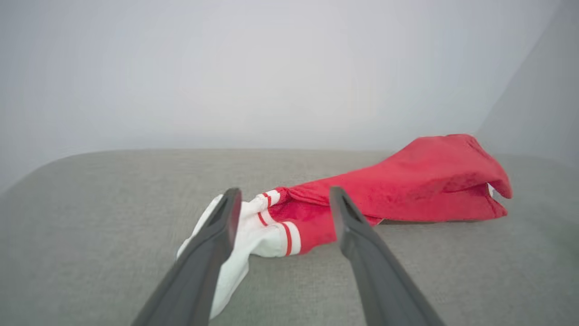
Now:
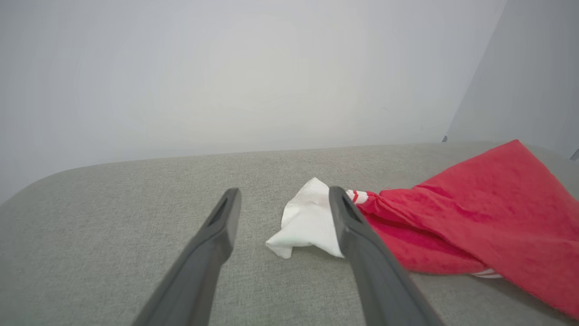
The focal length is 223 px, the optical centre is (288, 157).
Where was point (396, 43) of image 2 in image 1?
[443, 42]
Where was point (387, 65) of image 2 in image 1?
[429, 65]
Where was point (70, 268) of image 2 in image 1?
[85, 274]
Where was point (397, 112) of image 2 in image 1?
[428, 116]
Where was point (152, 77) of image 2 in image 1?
[174, 50]
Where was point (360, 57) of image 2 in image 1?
[403, 53]
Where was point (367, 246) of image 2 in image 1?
on the gripper
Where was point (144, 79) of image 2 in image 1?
[166, 50]
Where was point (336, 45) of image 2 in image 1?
[380, 36]
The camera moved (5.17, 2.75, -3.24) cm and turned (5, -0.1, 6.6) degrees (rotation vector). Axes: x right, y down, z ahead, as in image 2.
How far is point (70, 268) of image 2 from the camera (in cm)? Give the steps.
Same point in image 1: (85, 274)
Lens distortion: too large to triangulate
Depth ≈ 20.5 cm
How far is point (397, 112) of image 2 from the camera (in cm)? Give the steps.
Same point in image 1: (428, 116)
Lens distortion: small
With the camera's turn undone = (428, 116) rotated by (-5, 0.1, -6.6) degrees = (422, 120)
Shift in x = 422 - 397 = 25 px
Pixels from centre = 422 - 288 = 134 px
Depth = (focal length · move right - pixels from centre · move ahead) / shift = (223 · 5.17 - 134 · (-3.24)) / 25 = (1152.91 - (-434.16)) / 25 = 1587.07 / 25 = 63.5 cm
